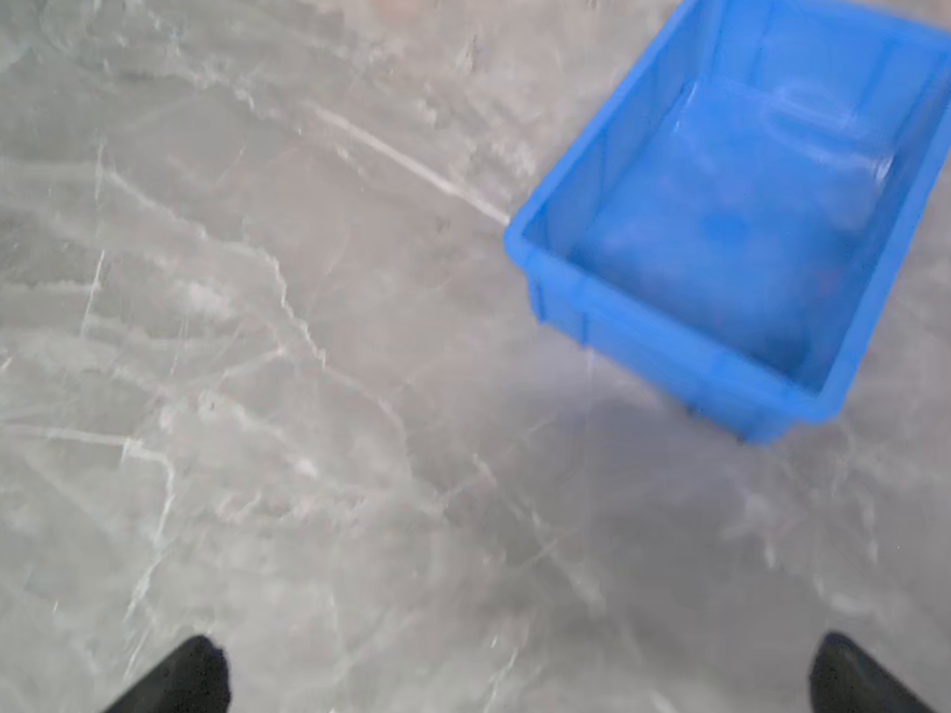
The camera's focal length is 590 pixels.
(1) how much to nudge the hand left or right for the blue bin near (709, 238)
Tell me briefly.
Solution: 0.107 m to the right, approximately.
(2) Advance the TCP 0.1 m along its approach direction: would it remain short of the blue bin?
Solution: Yep
